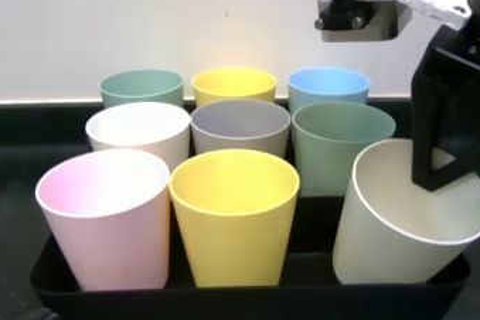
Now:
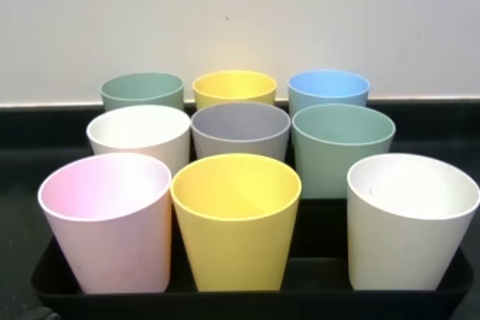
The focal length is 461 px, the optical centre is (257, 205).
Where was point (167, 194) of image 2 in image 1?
[166, 190]
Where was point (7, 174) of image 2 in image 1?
[7, 171]
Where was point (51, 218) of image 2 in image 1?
[49, 215]
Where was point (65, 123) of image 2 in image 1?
[65, 121]
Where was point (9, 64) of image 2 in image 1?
[8, 61]
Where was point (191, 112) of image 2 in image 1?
[191, 109]
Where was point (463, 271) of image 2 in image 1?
[459, 266]
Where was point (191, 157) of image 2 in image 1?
[190, 154]
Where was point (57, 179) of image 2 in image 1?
[55, 175]
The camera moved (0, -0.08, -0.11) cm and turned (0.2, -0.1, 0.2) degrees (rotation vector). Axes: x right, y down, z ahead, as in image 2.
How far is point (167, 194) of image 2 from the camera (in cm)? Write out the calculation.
In image 1: (166, 190)
Lens distortion: small
Without the rotation = (166, 190) rotated by (-0.2, 0.1, -0.2) degrees = (167, 192)
Parallax in y = 192 − 194 = -2 px, too small to triangulate
Depth ≈ 26.1 cm
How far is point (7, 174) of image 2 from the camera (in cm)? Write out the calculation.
In image 1: (7, 171)
Lens distortion: small
Without the rotation = (7, 171) rotated by (-0.2, 0.1, -0.2) degrees = (8, 174)
Parallax in x = 8 − 7 = 1 px, too small to triangulate
Depth ≈ 44.9 cm
